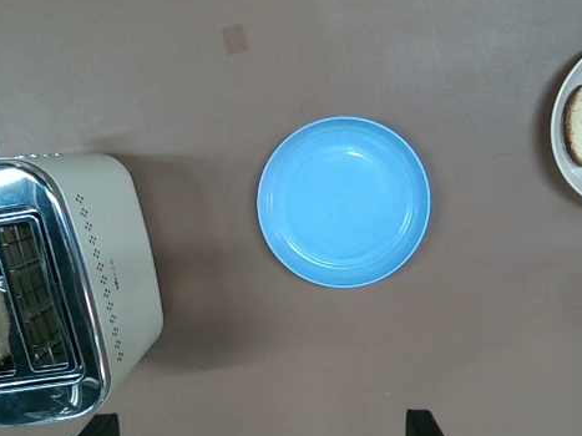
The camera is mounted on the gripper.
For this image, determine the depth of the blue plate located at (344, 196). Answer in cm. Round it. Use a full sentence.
In camera coordinates, the blue plate located at (344, 196) has a depth of 57 cm.

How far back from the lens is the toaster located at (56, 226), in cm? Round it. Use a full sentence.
The camera sees the toaster located at (56, 226) at a depth of 42 cm.

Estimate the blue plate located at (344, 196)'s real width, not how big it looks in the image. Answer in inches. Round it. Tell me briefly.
The blue plate located at (344, 196) is roughly 8 in across.

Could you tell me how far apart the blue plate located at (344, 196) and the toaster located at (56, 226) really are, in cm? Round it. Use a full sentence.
A straight line from the blue plate located at (344, 196) to the toaster located at (56, 226) would be 31 cm long.

